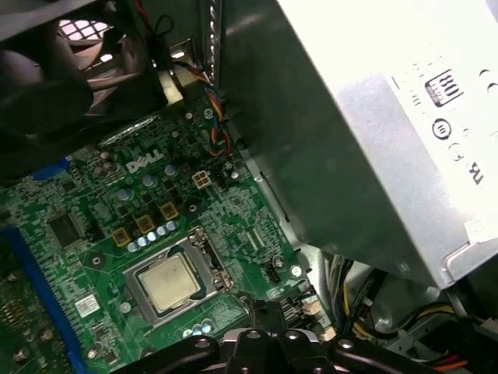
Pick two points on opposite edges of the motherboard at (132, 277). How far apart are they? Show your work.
Real size ≈ 16.2 cm
Endpoints: (54, 318), (269, 208)
Apparent size = √((269 − 54)² + (318 − 208)²) = 242 px
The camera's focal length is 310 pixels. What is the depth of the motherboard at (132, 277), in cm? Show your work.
Distance = focal length × real size / apparent size = 310 × 16.2 / 242 = 20.8 cm
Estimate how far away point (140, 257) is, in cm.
21.5
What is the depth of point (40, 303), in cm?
19.4
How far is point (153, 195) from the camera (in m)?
0.220
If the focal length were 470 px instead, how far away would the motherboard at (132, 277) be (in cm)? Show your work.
Distance = focal length × real size / apparent size = 470 × 16.2 / 242 = 31.5 cm
